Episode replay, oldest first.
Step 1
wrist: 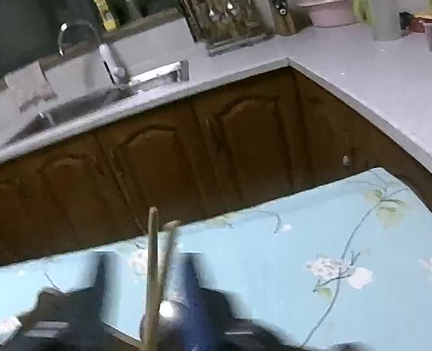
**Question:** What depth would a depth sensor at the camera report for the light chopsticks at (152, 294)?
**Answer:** 0.161 m

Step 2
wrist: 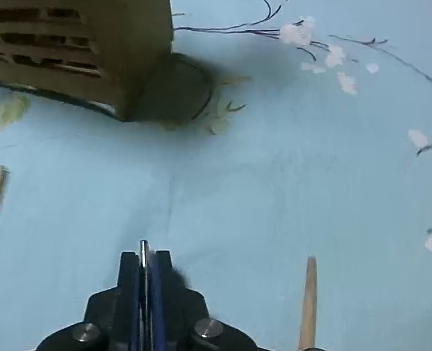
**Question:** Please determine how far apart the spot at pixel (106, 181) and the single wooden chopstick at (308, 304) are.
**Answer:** 0.101 m

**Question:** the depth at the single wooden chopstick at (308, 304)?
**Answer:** 0.120 m

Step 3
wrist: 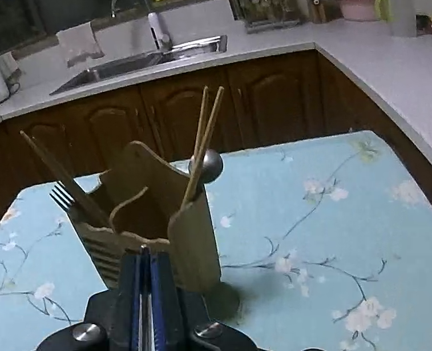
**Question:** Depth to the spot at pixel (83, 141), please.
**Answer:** 1.480 m

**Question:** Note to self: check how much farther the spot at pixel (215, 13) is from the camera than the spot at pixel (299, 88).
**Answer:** 0.352 m

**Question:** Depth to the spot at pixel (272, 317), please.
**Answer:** 0.359 m

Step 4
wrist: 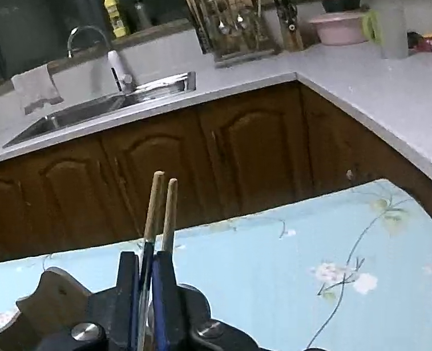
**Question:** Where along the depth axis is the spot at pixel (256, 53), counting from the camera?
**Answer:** 1.464 m

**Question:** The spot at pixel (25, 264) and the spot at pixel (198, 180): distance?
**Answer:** 0.808 m

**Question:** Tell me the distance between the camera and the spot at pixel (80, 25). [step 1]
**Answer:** 1.537 m

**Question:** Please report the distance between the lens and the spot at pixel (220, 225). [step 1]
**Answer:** 0.517 m

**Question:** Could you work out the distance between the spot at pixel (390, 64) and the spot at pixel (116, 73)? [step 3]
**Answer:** 1.224 m

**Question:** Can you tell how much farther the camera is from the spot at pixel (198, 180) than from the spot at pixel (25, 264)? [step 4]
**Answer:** 0.755 m

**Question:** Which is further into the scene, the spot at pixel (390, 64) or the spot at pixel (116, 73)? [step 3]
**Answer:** the spot at pixel (116, 73)

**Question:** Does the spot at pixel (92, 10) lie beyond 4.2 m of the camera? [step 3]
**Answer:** no

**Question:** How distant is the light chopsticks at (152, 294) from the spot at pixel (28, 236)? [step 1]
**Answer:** 1.446 m

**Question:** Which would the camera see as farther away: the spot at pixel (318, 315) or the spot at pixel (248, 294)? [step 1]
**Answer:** the spot at pixel (248, 294)

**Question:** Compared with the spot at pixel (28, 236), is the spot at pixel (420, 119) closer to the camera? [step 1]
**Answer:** yes

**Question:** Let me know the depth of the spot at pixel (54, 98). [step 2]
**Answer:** 0.186 m

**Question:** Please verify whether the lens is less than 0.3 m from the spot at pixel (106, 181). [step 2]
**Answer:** yes

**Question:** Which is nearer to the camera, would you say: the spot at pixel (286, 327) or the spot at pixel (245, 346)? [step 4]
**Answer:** the spot at pixel (245, 346)

